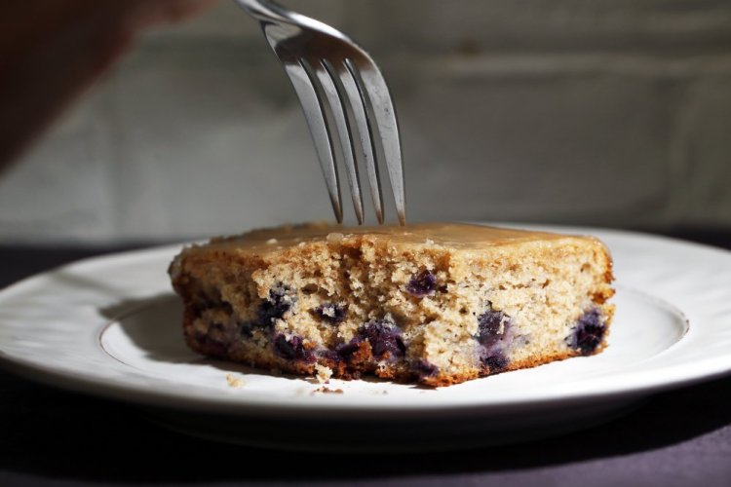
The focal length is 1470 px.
The blueberry cake — how long is it, in metres?
Answer:
0.10
Compare the fork tine located at (316, 124) with the blueberry located at (588, 332) and say which is bigger.
Answer:
fork tine
How far away does the blueberry located at (588, 332) sit from the point where this was shot, in metres?
Answer:
0.35
